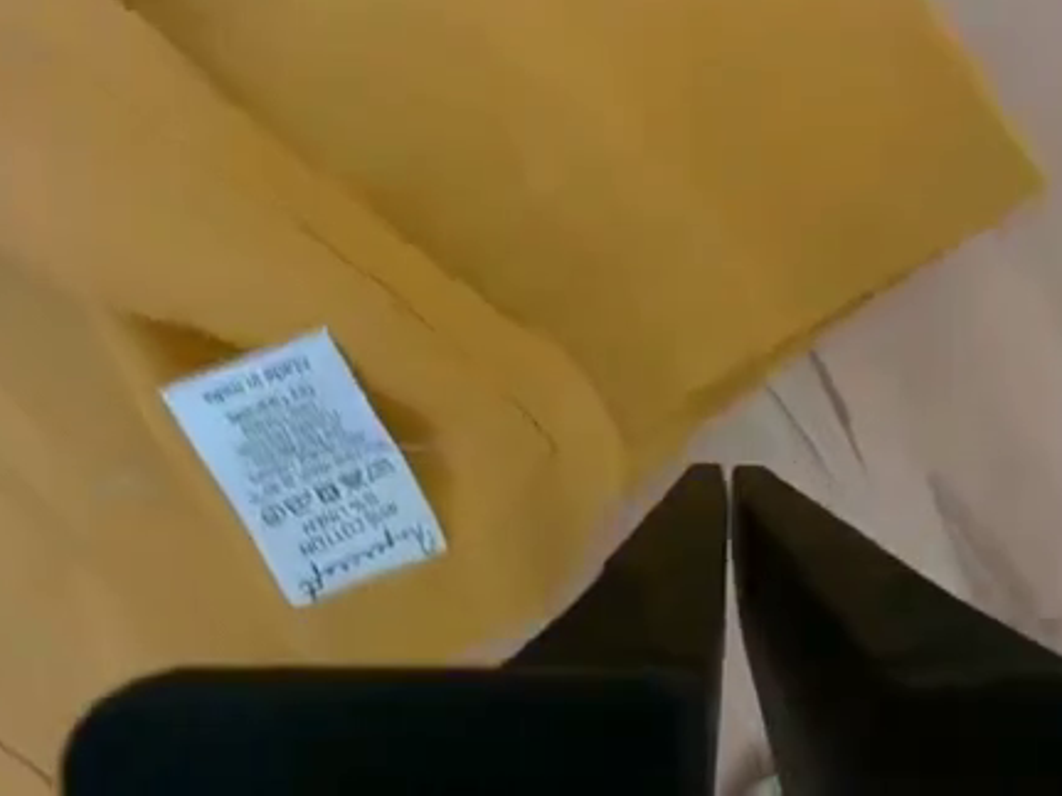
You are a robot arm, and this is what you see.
Q1. Give a pixel on the white label, and its distance along the optical axis in centimeters. Answer in JSON.
A1. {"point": [304, 464], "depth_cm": 13.9}

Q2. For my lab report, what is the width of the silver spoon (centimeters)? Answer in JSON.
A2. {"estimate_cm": null}

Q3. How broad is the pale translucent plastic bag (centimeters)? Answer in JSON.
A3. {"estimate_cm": null}

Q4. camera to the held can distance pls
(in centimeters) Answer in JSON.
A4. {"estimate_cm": null}

